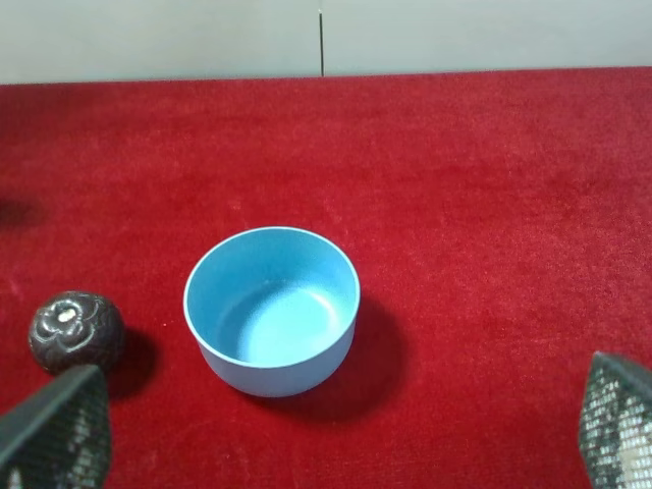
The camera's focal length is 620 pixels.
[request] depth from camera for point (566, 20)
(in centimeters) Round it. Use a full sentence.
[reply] Looking through the camera, point (566, 20) is about 63 cm away.
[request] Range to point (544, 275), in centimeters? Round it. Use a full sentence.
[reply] Measured from the camera, point (544, 275) is 48 cm away.
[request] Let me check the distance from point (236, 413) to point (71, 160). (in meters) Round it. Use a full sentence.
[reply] Point (236, 413) and point (71, 160) sit about 0.31 m from each other.
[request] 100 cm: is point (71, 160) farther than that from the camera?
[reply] no
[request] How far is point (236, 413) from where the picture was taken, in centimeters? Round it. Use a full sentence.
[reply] Point (236, 413) is at a depth of 40 cm.
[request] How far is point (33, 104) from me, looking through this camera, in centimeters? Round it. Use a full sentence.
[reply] From the lens, point (33, 104) is about 63 cm away.
